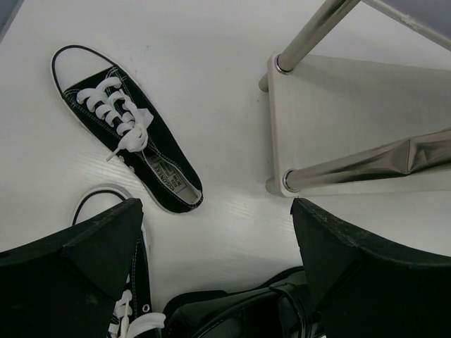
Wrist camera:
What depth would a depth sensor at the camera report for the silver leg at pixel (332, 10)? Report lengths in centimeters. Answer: 26.0
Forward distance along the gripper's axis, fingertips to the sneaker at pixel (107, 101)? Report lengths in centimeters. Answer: 18.1
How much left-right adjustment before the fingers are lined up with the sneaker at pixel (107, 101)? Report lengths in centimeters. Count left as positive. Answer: 13.2
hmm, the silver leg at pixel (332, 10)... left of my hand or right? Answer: right
